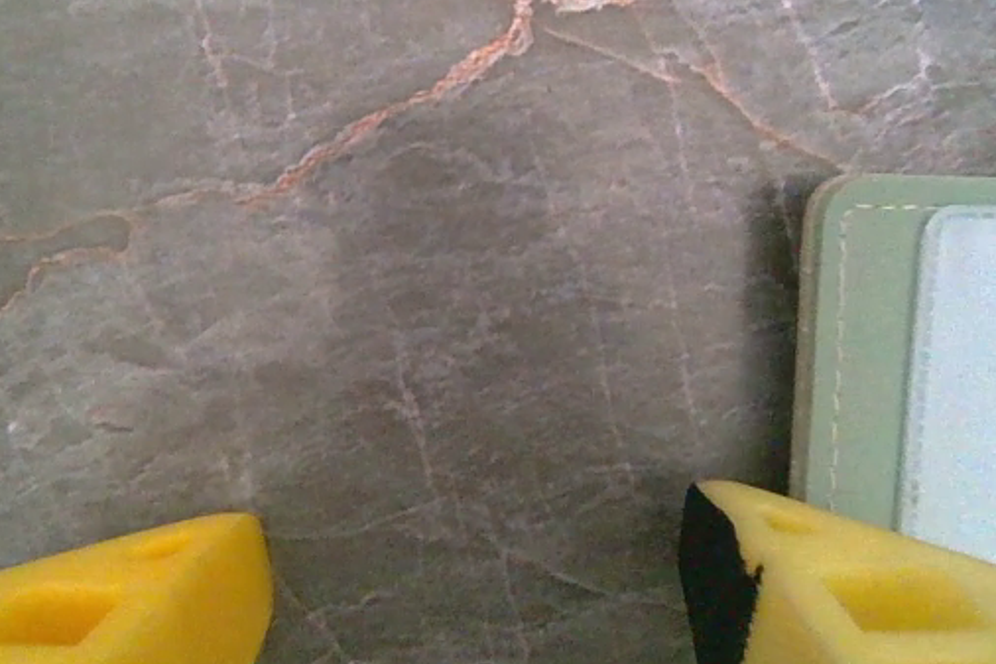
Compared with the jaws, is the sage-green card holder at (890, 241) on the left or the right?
The answer is right.
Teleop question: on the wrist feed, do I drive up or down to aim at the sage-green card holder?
Needs to go up.
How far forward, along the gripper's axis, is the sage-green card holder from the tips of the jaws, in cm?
The sage-green card holder: 1.2 cm.
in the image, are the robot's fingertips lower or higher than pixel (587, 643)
The robot's fingertips are higher in the image.
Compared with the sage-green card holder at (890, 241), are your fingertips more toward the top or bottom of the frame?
The fingertips are nearer the bottom of the frame than the sage-green card holder at (890, 241).
